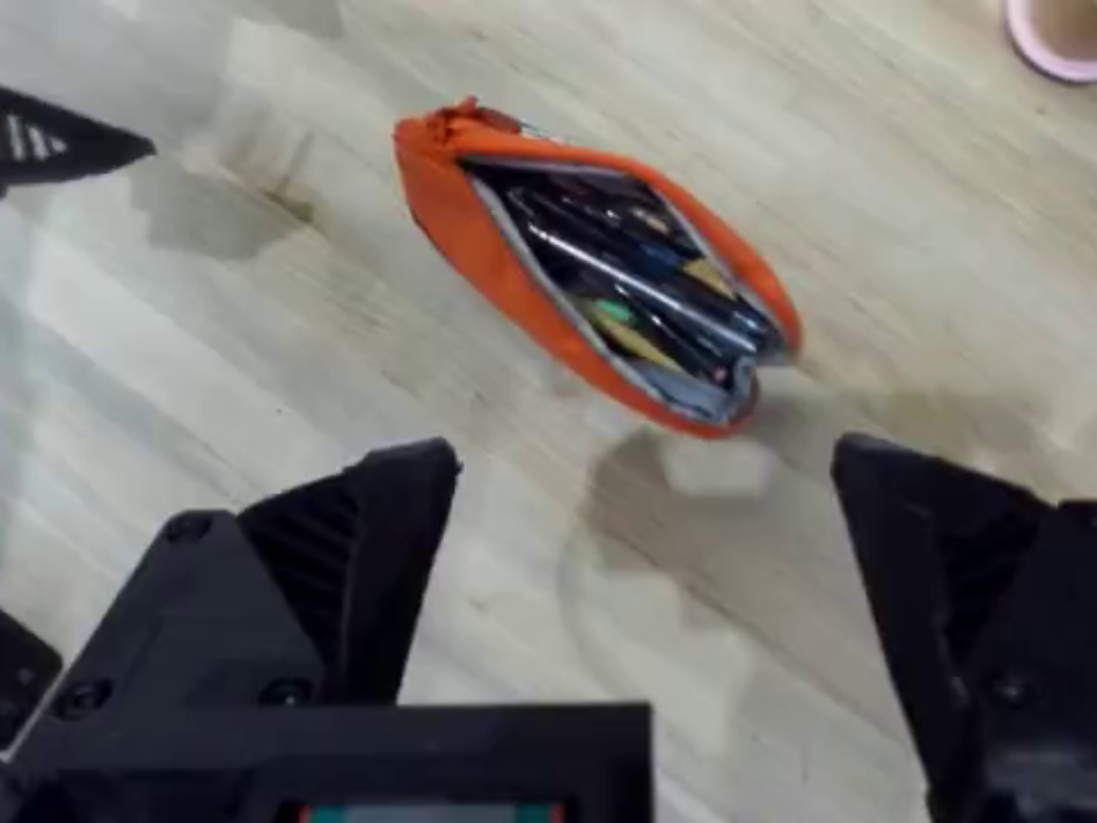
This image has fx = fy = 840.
Prompt: Whats the length of the bag at pixel (606, 261)
Give it in centimetres.
Response: 20.7

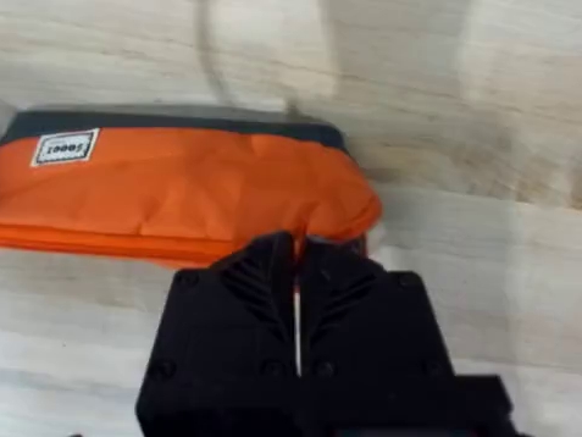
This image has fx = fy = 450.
Prompt: Whats the length of the small white sewn label at pixel (64, 147)
Give it in centimetres.
Response: 3.5

